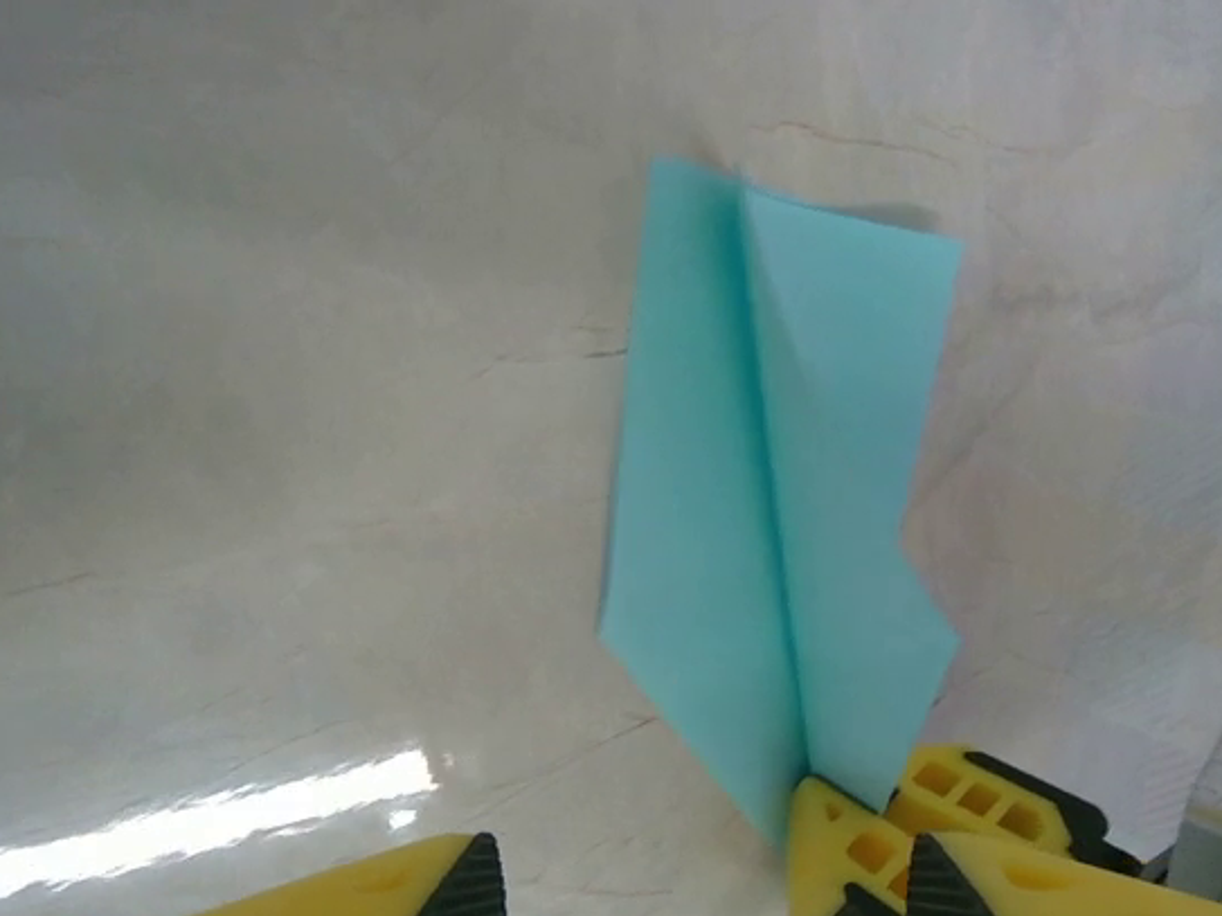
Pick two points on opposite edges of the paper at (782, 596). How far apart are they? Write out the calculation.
Actual size: about 15.3 cm
Edge pixels: (759, 828), (822, 210)
Size in the image = sqrt((822 - 759)^2 + (828 - 210)^2) = 621 px
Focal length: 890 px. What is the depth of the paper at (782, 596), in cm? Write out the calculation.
Distance = focal length * actual size / size in the image = 890 * 15.3 / 621 = 21.9 cm
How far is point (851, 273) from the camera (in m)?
0.201
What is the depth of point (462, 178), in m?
0.134
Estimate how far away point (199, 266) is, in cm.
11.3
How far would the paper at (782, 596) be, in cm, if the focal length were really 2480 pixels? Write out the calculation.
Distance = focal length * actual size / size in the image = 2480 * 15.3 / 621 = 61.1 cm
